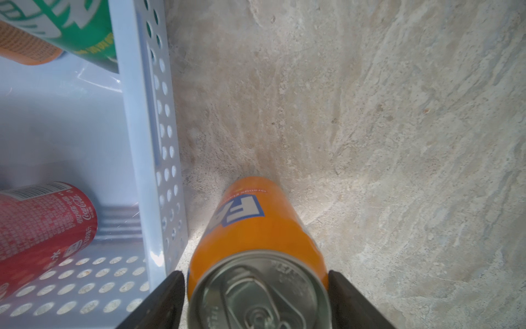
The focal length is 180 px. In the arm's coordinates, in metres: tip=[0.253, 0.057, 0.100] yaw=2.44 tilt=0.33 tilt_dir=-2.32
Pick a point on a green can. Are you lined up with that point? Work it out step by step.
Green can: pixel (72, 24)
Spot straight below the gripper: (256, 280)
Gap right in the image ≈ -0.091 m
Gap up in the image ≈ 0.118 m
Image right, in the arm's axes = (cos(yaw), sin(yaw)) = (cos(2.44), sin(2.44)) = (-0.764, 0.645)
Image up, in the arm's axes = (-sin(yaw), cos(yaw)) = (-0.645, -0.764)
Move = gap right × image right + gap up × image up = -0.091 × (-0.764, 0.645) + 0.118 × (-0.645, -0.764) = (-0.007, -0.149) m
New position = tip + move = (0.253, 0.057) + (-0.007, -0.149) = (0.246, -0.092) m
Length of the move = √((-0.007)² + (-0.149)²) = 0.149 m
Lined up (within 0.02 m)? 0.149 ≥ 0.02, so no
